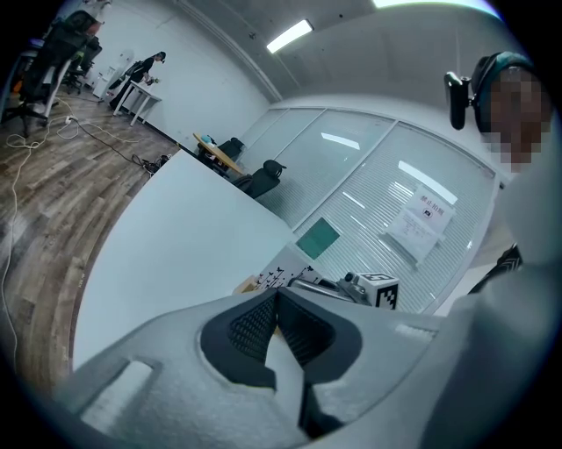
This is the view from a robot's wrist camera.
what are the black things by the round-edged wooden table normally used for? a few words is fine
sitting on
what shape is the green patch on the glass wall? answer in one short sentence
it's a four-sided, roughly rectangular shape.
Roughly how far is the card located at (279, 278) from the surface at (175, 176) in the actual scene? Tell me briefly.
Roughly 1.5 ft in a straight line.
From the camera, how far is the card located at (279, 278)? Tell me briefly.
Maybe 0.7 ft.
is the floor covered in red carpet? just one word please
no
